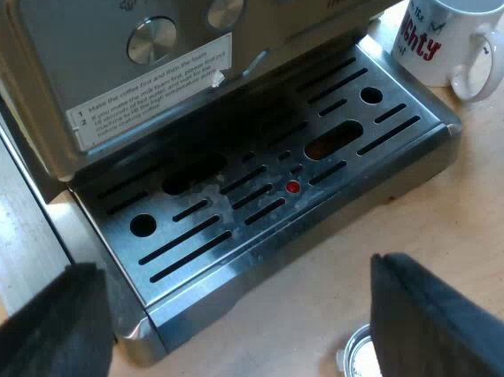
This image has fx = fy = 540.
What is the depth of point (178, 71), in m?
0.202
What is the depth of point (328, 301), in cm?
41.9
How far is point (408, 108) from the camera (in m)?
0.448
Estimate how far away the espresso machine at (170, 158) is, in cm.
44.3
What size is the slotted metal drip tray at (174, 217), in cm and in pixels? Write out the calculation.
Real size ~ 27.6 cm
Edge pixels: (111, 249), (406, 90)
Size in the image = sqrt((406 - 111)**2 + (249 - 90)**2) = 335 px
